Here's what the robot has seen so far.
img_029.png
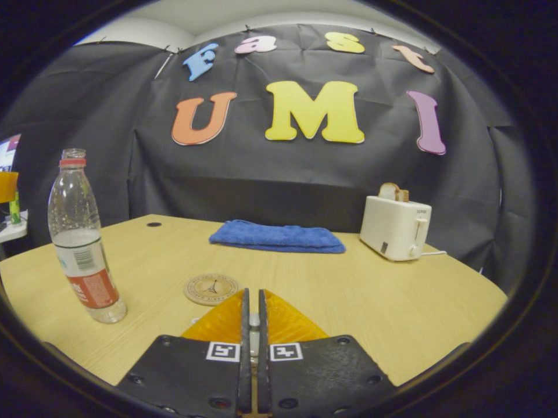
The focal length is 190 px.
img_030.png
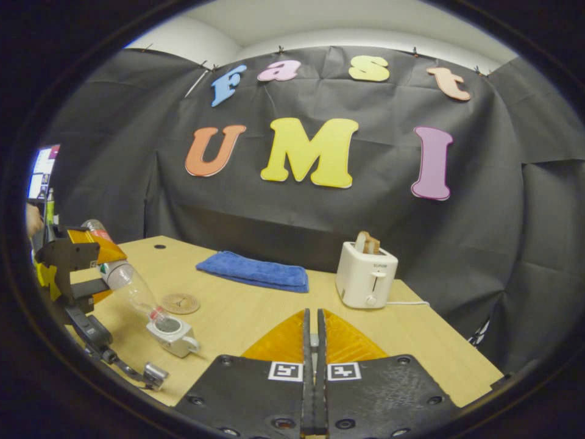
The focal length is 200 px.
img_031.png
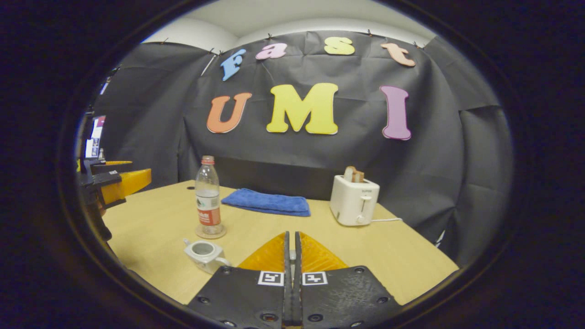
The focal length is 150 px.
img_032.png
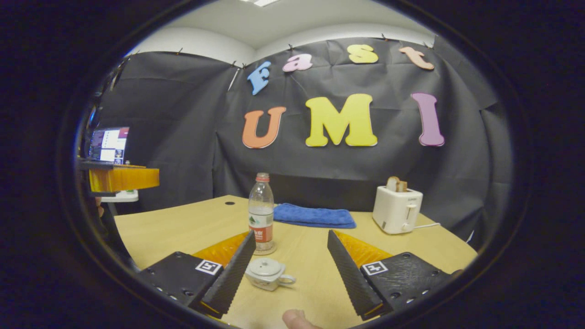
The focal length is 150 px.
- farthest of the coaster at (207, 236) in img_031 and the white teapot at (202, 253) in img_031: coaster
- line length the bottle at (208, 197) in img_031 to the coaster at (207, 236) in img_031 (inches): 5.2
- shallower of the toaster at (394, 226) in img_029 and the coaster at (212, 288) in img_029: coaster
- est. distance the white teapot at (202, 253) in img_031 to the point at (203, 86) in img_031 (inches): 47.0
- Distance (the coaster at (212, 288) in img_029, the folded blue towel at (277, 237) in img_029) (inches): 11.4
